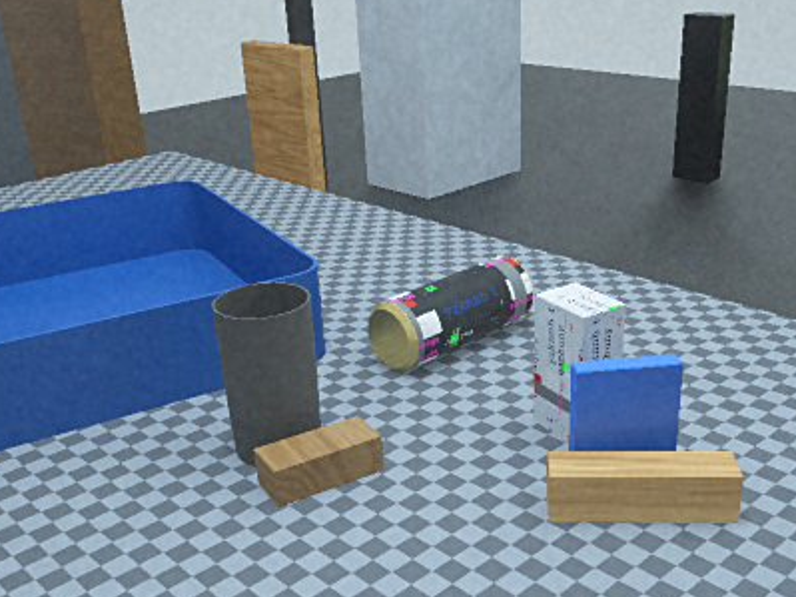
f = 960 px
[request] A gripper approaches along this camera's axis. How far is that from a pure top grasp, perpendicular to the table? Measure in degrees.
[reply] 68 deg.
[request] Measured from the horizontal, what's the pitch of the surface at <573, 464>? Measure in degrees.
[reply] 0 deg.
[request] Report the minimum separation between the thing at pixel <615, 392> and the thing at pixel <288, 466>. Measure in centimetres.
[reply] 11.0 centimeters.
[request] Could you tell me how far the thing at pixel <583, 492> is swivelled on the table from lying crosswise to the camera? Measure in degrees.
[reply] 5 deg.
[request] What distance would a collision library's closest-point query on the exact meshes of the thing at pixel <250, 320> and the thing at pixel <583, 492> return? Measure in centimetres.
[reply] 14.8 centimeters.
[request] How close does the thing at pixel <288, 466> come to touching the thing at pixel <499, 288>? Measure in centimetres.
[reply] 9.8 centimeters.
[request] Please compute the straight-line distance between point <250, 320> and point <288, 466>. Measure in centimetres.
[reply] 8.5 centimeters.
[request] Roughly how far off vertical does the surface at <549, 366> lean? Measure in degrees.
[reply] 0 deg.
